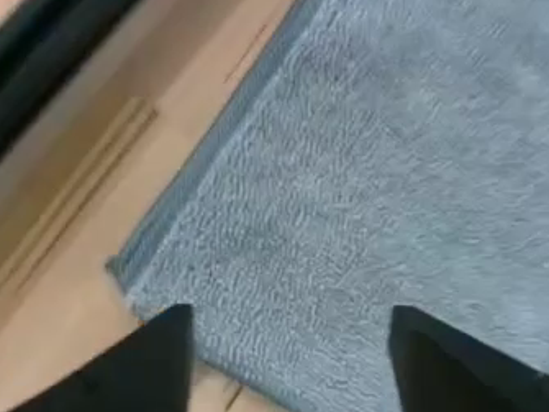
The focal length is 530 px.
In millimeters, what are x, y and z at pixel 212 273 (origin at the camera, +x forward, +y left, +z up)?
(170, 20, -22)

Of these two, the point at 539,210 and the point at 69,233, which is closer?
the point at 69,233

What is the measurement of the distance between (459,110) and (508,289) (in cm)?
6.6

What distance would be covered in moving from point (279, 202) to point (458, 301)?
0.07m

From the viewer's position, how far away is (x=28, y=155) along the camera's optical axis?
0.528 feet

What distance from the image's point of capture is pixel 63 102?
164 millimetres

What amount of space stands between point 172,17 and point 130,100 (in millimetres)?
31

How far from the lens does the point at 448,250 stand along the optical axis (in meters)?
0.19

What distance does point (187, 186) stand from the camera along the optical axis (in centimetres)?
17.0

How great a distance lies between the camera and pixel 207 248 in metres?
0.17

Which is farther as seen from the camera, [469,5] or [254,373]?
[469,5]

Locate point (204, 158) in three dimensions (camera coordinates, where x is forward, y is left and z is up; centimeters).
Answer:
(17.2, 2.3, 1.5)

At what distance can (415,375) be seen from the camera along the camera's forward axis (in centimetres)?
9.2

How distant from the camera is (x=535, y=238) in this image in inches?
7.71

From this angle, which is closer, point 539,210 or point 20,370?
point 20,370

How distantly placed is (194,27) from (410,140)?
0.270 feet

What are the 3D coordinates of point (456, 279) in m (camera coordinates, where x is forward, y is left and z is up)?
(0.188, -0.064, -0.026)

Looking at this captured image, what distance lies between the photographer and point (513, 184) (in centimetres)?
19.6

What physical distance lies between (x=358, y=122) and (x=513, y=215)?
0.07 m

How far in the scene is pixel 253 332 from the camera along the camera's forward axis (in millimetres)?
171

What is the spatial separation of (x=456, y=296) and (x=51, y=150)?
0.471ft
